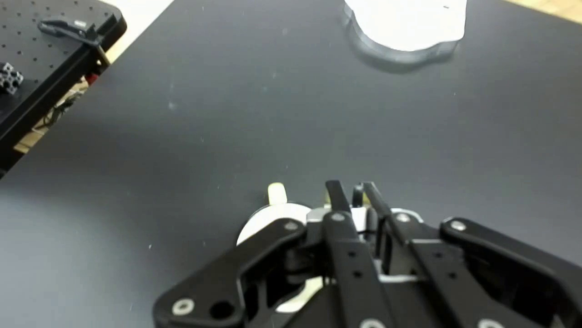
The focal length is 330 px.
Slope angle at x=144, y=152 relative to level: 0 degrees
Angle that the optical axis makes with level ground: 64 degrees
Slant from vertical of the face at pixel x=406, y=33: 89 degrees
